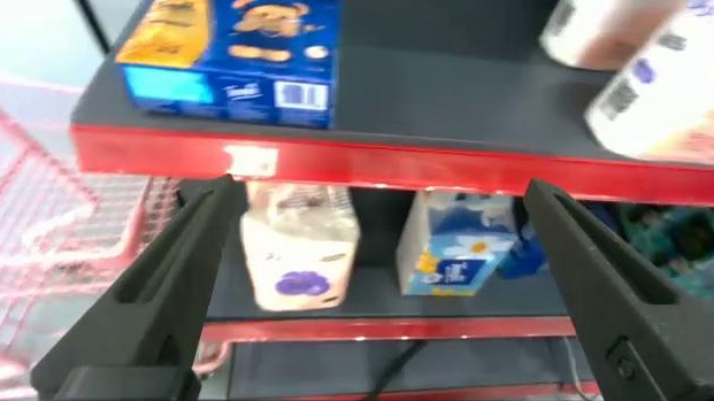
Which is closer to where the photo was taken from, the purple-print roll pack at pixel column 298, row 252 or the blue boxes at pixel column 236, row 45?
The nearer one is the blue boxes.
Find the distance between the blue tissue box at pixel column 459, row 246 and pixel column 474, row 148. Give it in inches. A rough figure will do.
Straight line: 10in.
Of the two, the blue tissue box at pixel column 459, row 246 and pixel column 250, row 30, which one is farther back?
That would be the blue tissue box at pixel column 459, row 246.
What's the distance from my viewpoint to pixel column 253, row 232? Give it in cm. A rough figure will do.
It's about 52cm away.
